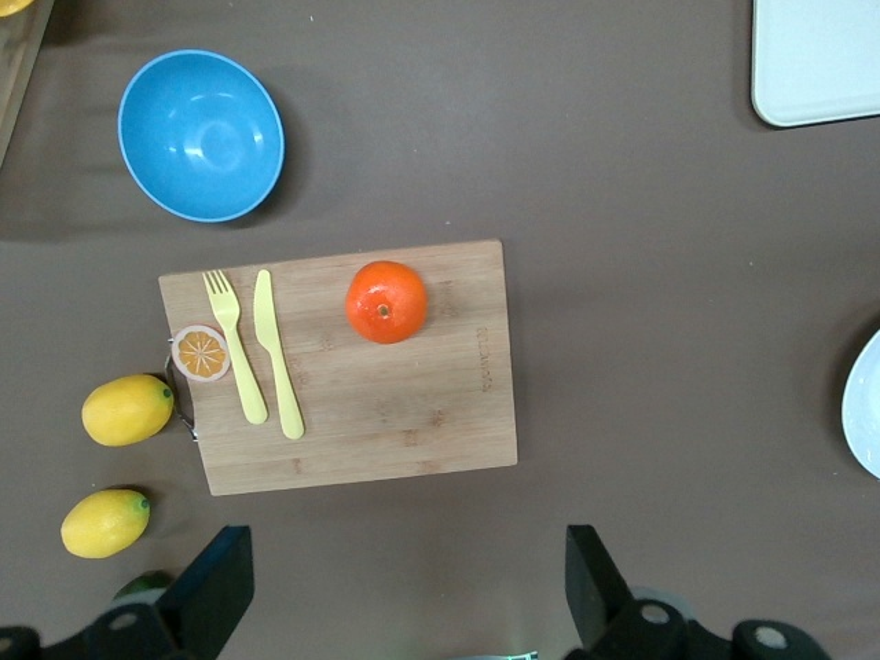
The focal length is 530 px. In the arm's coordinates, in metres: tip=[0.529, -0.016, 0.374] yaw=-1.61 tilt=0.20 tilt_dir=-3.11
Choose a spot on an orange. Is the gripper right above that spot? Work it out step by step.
Orange: pixel (387, 301)
Where the gripper would land: (426, 301)
Gap right in the image ≈ -0.033 m
Gap up in the image ≈ 0.006 m
Image right, in the arm's axes = (cos(yaw), sin(yaw)) = (cos(-1.61), sin(-1.61)) = (-0.039, -0.999)
Image up, in the arm's axes = (-sin(yaw), cos(yaw)) = (0.999, -0.039)
Move = gap right × image right + gap up × image up = -0.033 × (-0.039, -0.999) + 0.006 × (0.999, -0.039) = (0.007, 0.033) m
Goal = tip + move = (0.529, -0.016) + (0.007, 0.033) = (0.536, 0.017) m
Length of the move = √(0.007² + 0.033²) = 0.034 m
Lined up (within 0.02 m)? 0.034 ≥ 0.02, so no
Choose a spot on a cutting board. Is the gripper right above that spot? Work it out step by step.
Cutting board: pixel (417, 406)
Where the gripper would land: (426, 301)
Gap right in the image ≈ -0.013 m
Gap up in the image ≈ -0.116 m
Image right, in the arm's axes = (cos(yaw), sin(yaw)) = (cos(-1.61), sin(-1.61)) = (-0.039, -0.999)
Image up, in the arm's axes = (-sin(yaw), cos(yaw)) = (0.999, -0.039)
Move = gap right × image right + gap up × image up = -0.013 × (-0.039, -0.999) + (-0.116) × (0.999, -0.039) = (-0.115, 0.018) m
Goal = tip + move = (0.529, -0.016) + (-0.115, 0.018) = (0.414, 0.002) m
Length of the move = √((-0.115)² + 0.018²) = 0.116 m
Lined up (within 0.02 m)? 0.116 ≥ 0.02, so no
